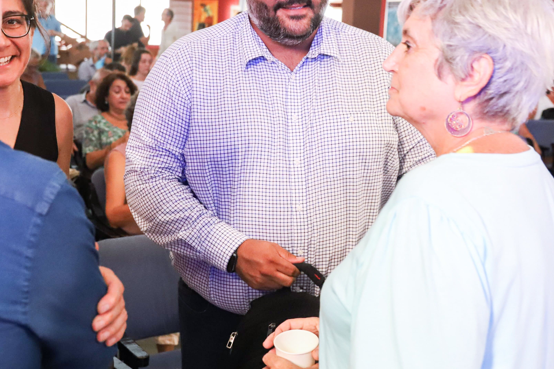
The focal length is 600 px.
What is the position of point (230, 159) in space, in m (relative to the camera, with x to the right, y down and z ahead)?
(-0.13, -0.07, 1.69)

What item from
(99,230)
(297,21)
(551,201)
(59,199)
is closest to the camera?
(59,199)

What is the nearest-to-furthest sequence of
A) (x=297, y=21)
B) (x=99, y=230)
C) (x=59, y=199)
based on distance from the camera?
1. (x=59, y=199)
2. (x=297, y=21)
3. (x=99, y=230)

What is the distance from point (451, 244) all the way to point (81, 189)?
3.58 meters

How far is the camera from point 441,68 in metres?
0.95

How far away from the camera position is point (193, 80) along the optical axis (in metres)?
1.73

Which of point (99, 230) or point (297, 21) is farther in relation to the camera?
point (99, 230)

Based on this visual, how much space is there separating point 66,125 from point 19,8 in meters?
0.41

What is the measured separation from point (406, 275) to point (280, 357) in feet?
1.38

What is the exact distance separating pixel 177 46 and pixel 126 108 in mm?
2385

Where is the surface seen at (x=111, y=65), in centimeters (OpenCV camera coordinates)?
(-167, -121, 606)

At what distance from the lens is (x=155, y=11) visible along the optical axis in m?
14.4

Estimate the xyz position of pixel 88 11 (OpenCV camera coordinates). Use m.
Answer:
(-4.36, -4.00, 13.77)

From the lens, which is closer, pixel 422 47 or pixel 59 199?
pixel 59 199

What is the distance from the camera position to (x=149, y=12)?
14.2 meters

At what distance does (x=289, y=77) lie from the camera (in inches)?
68.7

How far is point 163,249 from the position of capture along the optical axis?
251cm

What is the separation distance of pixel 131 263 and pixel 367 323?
67.9 inches

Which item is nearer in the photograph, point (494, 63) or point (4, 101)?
point (494, 63)

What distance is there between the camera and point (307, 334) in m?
1.23

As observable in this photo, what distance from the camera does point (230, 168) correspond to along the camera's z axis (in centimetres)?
170

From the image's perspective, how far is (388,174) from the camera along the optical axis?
1.82 meters

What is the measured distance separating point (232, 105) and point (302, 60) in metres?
0.26
